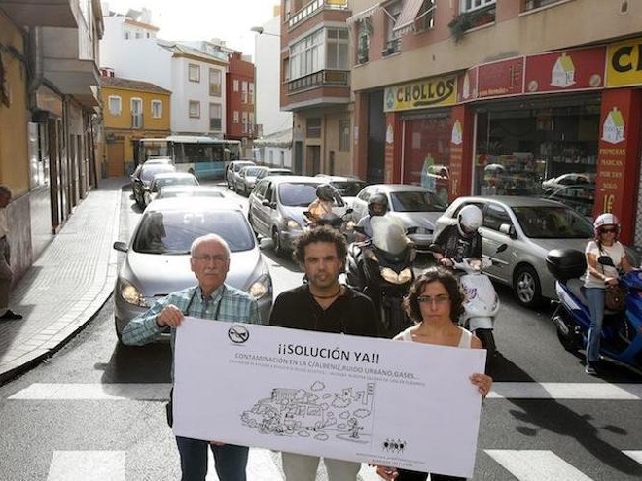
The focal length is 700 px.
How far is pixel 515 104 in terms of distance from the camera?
17615mm

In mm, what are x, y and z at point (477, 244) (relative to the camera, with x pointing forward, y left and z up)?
(7501, -1648, -41)

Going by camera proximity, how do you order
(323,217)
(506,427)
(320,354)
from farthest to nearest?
(323,217) > (506,427) > (320,354)

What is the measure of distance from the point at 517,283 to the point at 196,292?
310 inches

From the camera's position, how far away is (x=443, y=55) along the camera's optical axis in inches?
810

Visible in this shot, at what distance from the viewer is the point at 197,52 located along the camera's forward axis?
66.1 m

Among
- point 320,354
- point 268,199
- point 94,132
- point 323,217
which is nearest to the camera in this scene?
point 320,354

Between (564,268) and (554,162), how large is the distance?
32.1ft

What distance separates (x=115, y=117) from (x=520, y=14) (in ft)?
149

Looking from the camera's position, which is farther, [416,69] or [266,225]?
[416,69]

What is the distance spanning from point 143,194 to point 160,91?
37.4 m

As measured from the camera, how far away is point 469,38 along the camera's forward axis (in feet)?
63.0

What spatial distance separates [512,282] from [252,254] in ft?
14.3

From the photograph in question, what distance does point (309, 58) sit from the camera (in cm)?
3283

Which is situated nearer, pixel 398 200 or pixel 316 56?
pixel 398 200

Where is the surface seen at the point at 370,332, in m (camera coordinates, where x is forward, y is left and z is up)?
(3.48, -0.24, -0.46)

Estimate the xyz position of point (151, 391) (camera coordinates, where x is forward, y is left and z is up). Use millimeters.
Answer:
(6373, 1563, -1389)

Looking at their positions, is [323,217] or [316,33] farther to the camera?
[316,33]

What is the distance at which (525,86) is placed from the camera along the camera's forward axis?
1628cm

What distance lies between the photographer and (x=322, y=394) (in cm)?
317

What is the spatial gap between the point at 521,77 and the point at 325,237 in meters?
14.1

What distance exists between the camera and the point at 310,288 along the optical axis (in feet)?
11.7

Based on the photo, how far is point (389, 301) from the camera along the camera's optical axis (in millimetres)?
7493
